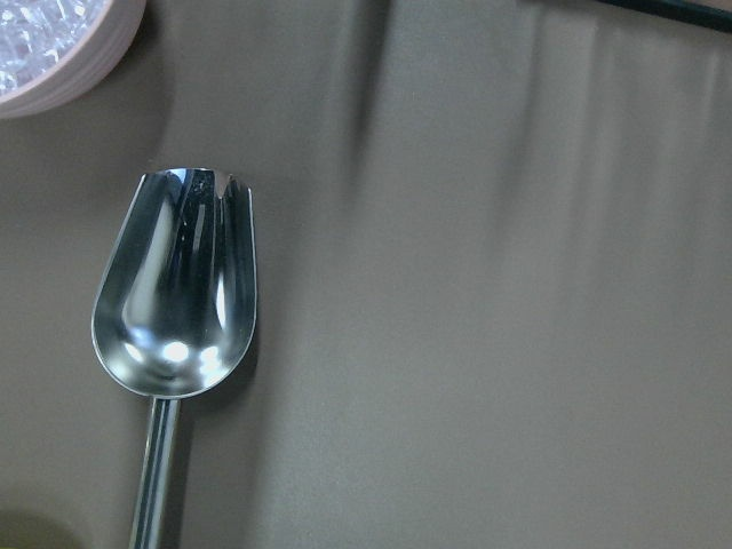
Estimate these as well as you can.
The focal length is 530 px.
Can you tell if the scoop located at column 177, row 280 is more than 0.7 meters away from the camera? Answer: No
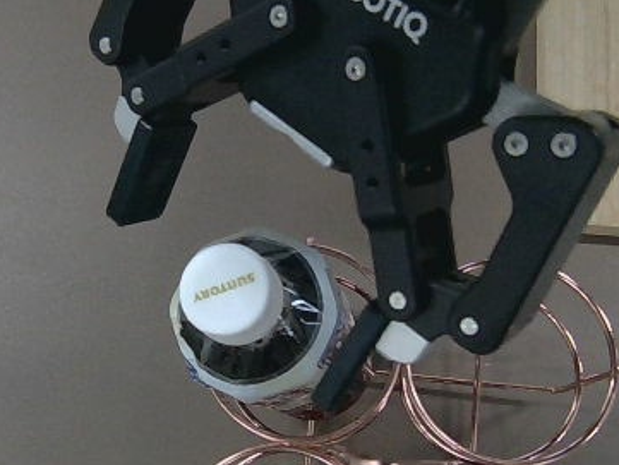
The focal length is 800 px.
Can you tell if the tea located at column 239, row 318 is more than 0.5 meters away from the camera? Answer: No
